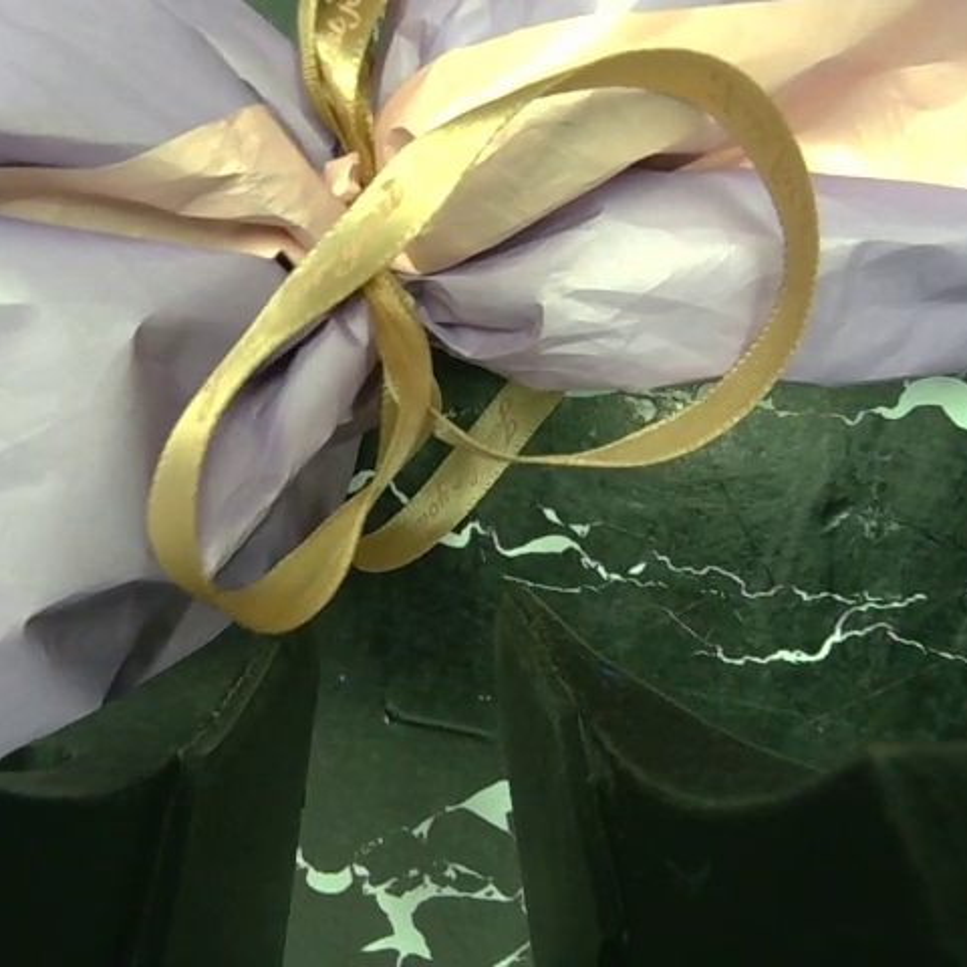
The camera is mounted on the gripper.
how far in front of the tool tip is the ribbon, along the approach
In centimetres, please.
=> Roughly 1.0 centimetres.
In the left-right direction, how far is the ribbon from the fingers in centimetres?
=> Right: 0.1 centimetres.
